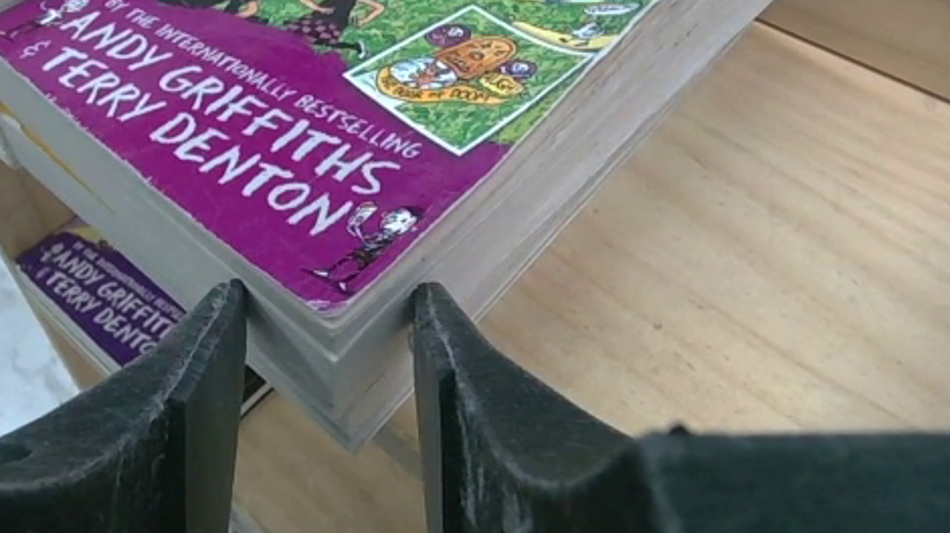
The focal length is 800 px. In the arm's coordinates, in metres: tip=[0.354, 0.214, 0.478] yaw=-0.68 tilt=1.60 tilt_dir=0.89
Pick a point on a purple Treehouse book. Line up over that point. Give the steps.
Purple Treehouse book: at (318, 59)
Spot straight below the gripper: (337, 301)
Error right in the image ≈ -0.005 m
Error up in the image ≈ 0.052 m
Image right, in the arm's axes = (cos(yaw), sin(yaw)) = (cos(-0.68), sin(-0.68)) = (0.778, -0.629)
Image up, in the arm's axes = (-sin(yaw), cos(yaw)) = (0.629, 0.778)
Move = error right * image right + error up * image up = -0.005 * (0.778, -0.629) + 0.052 * (0.629, 0.778) = (0.029, 0.044) m
Target = tip + move = (0.354, 0.214) + (0.029, 0.044) = (0.383, 0.258) m
Distance to move = sqrt(0.029^2 + 0.044^2) = 0.053 m
Already lined up (within 0.02 m)? 0.053 >= 0.02, so no
